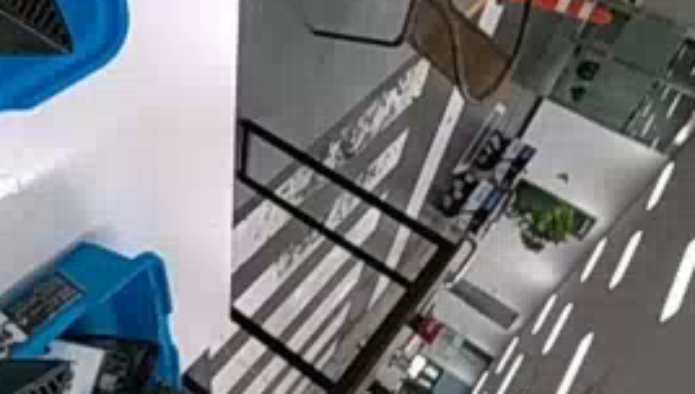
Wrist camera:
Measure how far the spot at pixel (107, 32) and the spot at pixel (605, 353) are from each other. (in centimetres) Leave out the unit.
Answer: 706.6
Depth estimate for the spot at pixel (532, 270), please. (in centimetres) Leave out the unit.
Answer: 953.5
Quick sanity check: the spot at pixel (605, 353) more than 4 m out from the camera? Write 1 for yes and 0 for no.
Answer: 1
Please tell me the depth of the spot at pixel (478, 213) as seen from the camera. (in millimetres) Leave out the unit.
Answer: 8464
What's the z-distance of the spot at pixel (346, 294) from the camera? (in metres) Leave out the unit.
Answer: 5.766
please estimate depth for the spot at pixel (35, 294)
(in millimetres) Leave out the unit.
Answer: 445
